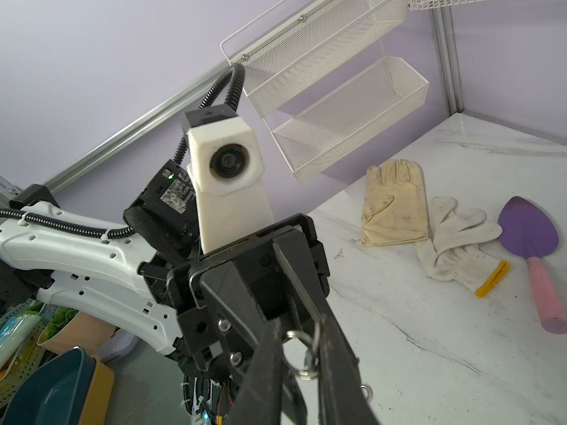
> If the arm on the image's left takes whichever of the two is further left, which does it take, the plastic garden trowel or the fabric glove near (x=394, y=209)?
the fabric glove
> If this image had been mistakenly mirrored left-to-right, on which side of the fabric glove would the plastic garden trowel appear, left or right?
left
